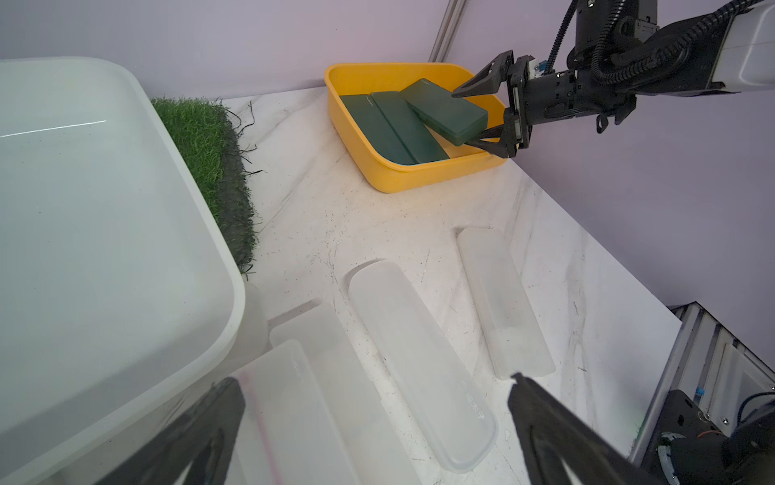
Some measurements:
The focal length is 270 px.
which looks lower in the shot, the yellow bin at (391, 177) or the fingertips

The fingertips

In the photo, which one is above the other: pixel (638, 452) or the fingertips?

The fingertips

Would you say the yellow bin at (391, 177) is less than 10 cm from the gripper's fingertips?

Nope

